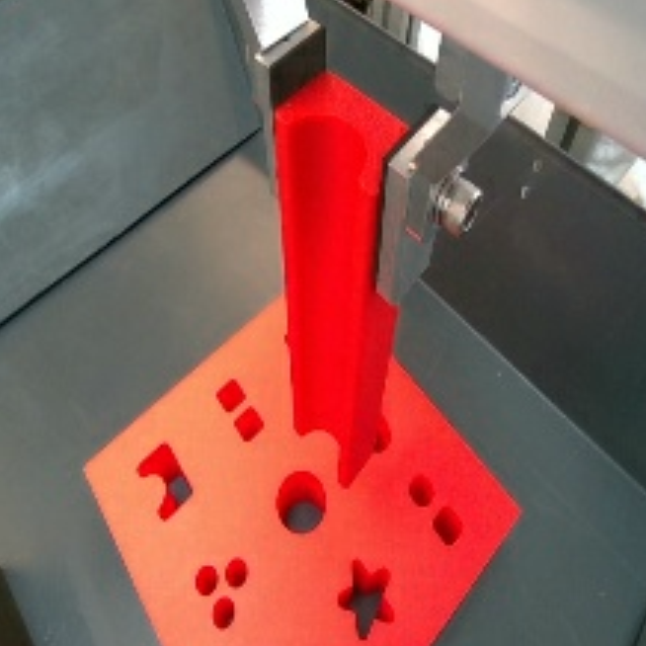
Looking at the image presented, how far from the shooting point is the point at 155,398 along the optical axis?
418mm

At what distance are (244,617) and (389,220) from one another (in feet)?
0.821

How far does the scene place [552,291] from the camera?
1.253ft

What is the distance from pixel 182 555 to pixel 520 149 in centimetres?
33.8

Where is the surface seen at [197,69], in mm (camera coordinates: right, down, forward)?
(-150, -226, 544)

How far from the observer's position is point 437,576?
0.308 m

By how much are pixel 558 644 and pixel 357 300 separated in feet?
1.020

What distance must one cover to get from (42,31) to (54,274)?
0.188 meters

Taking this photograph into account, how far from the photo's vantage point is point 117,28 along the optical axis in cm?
50.1

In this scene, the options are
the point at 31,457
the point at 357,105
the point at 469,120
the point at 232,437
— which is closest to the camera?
the point at 469,120

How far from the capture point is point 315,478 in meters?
0.340

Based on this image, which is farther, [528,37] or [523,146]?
[523,146]

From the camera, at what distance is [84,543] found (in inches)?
14.25

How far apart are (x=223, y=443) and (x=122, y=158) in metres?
0.292

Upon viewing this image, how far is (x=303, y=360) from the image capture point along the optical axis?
0.620ft

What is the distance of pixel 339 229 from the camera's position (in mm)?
145

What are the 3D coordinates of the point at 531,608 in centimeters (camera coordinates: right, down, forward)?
(15.6, 16.1, 34.6)

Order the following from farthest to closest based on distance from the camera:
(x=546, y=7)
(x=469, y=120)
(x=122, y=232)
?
(x=122, y=232)
(x=469, y=120)
(x=546, y=7)

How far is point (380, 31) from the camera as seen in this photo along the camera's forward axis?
1.376 ft

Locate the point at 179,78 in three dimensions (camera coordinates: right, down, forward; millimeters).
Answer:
(-168, -214, 533)

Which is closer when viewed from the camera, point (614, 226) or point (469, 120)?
point (469, 120)

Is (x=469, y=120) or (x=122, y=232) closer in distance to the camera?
(x=469, y=120)

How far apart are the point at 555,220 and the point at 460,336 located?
124mm
